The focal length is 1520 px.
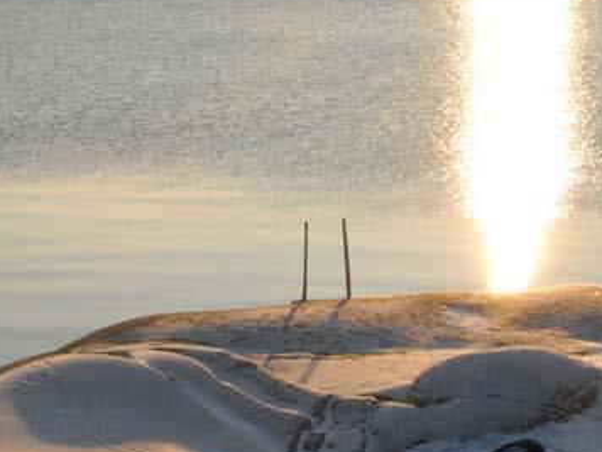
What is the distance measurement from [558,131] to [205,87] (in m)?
19.7

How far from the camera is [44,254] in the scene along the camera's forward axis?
29.7 metres

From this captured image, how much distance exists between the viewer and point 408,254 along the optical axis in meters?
29.5

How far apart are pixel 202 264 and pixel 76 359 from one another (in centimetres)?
1266

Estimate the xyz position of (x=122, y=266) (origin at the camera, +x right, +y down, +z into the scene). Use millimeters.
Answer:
(-3358, 764, 28579)

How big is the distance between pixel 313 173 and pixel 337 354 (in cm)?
2111

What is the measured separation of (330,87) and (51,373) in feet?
162

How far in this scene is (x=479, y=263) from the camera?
29.0 metres

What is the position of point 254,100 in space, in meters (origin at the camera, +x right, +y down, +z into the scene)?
(-1.81, -4.86, 58.90)

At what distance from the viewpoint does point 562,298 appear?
70.4 feet

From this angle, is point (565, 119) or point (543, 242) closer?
point (543, 242)

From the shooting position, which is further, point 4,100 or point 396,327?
point 4,100

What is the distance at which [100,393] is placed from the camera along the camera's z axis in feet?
51.5

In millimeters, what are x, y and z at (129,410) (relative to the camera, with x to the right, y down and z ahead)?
(-1766, 1897, 15627)

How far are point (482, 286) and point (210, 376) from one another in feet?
36.8

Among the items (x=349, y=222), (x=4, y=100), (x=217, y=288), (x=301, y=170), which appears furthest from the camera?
(x=4, y=100)

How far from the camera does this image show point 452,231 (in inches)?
1274

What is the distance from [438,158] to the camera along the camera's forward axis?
42951mm

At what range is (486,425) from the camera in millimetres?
16334

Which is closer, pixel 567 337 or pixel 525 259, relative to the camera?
pixel 567 337

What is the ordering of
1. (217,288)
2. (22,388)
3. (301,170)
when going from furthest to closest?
1. (301,170)
2. (217,288)
3. (22,388)

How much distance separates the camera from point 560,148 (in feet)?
149

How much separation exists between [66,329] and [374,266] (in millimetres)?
6626
